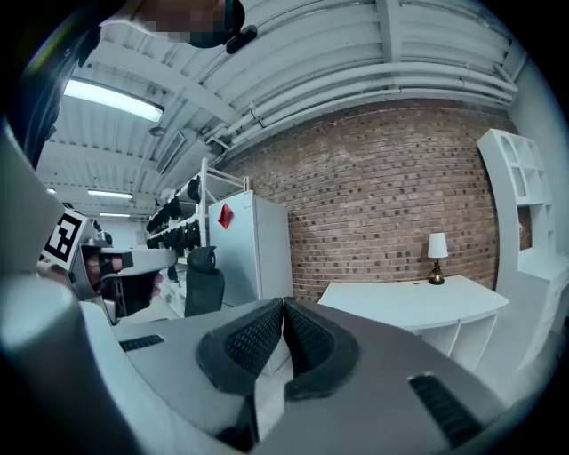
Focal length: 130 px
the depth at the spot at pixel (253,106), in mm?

1099 mm

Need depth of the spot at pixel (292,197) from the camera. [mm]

1376 mm

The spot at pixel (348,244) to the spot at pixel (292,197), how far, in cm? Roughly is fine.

72 cm

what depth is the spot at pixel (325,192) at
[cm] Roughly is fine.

122 cm

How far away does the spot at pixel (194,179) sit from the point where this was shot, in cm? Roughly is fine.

104 cm

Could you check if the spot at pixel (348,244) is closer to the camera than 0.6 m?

no

